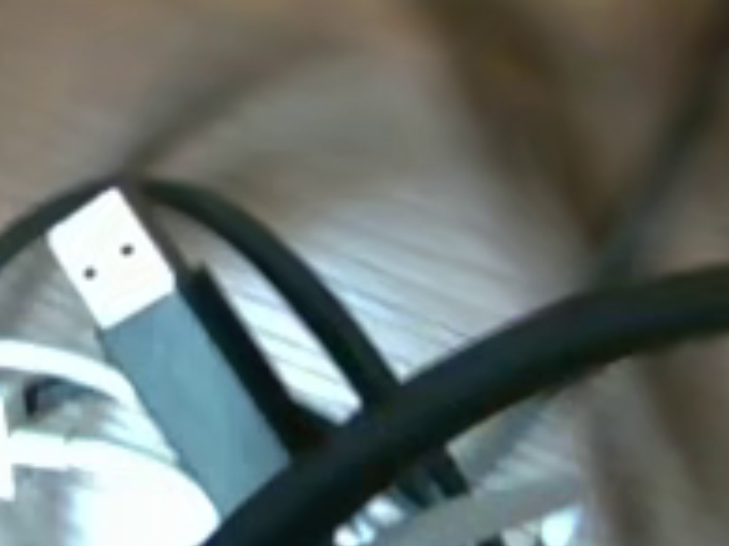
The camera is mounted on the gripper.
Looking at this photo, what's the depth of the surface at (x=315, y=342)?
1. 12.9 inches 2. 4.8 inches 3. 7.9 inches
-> 3. 7.9 inches
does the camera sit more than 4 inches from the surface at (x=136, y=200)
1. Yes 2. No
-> 1. Yes
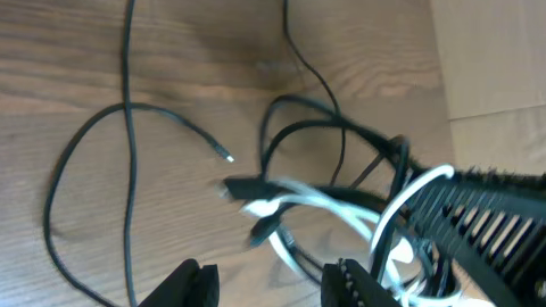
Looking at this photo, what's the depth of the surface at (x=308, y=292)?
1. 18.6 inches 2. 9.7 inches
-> 1. 18.6 inches
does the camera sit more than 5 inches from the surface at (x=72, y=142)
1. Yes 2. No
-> 1. Yes
